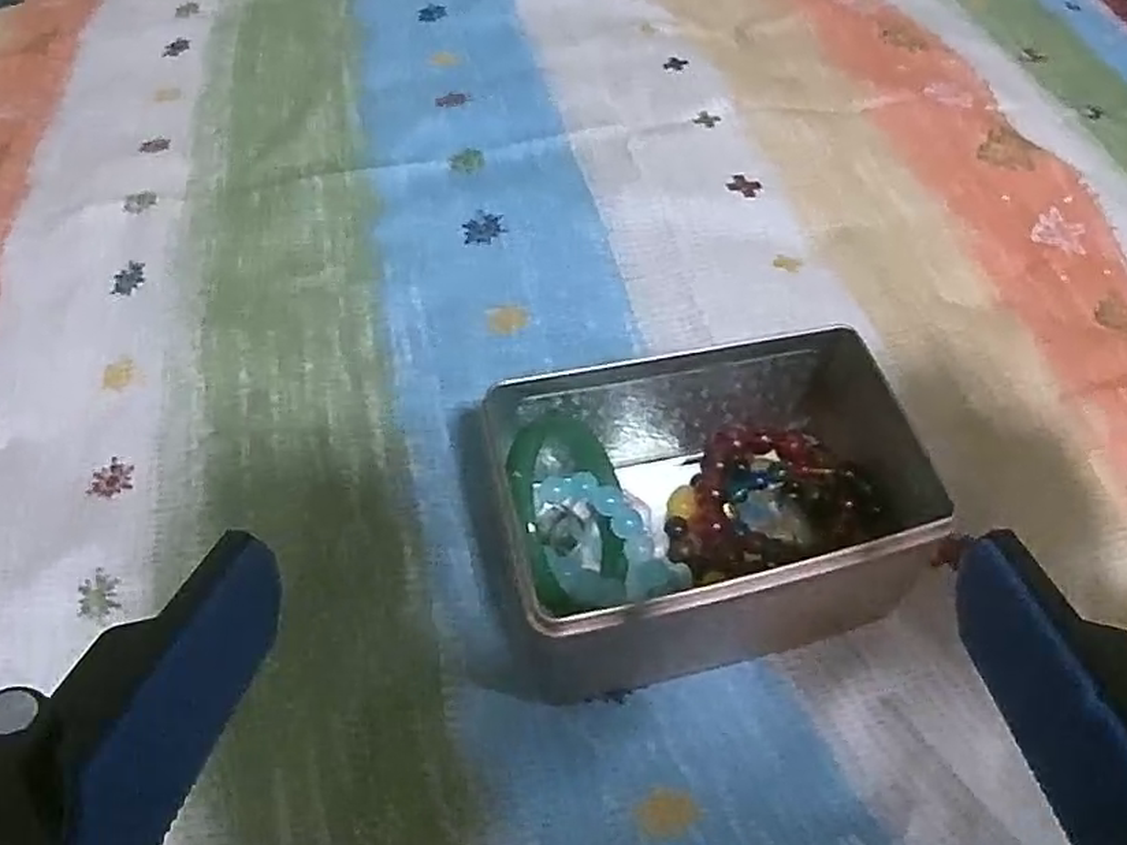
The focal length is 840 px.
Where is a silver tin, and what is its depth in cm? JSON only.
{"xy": [651, 409], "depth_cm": 31.0}
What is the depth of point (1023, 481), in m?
0.330
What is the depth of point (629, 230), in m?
0.421
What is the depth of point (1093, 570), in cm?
29.8
